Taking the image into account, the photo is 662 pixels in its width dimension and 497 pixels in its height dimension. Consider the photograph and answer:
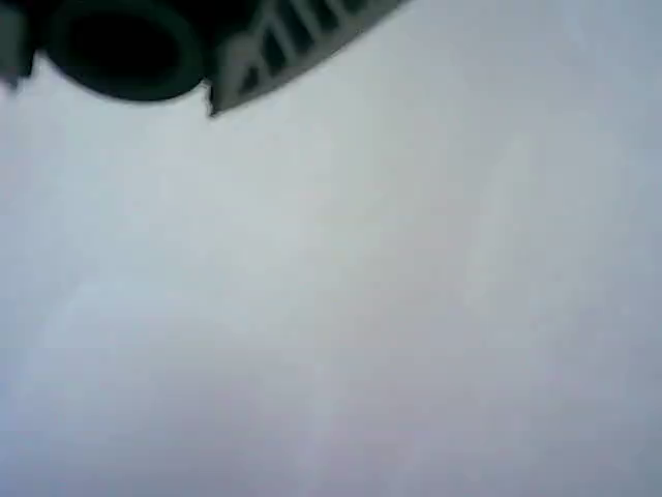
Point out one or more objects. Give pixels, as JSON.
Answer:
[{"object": "black ring", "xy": [122, 47]}]

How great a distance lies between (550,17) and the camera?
18.8cm

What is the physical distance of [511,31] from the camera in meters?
0.189

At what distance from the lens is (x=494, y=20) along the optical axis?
0.188 meters

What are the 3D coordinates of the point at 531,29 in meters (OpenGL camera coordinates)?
(0.076, 0.088, -0.189)

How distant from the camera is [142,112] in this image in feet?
0.662

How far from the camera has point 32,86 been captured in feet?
0.655

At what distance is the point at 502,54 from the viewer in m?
0.192

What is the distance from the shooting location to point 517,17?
0.188m

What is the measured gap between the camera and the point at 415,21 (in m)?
0.190
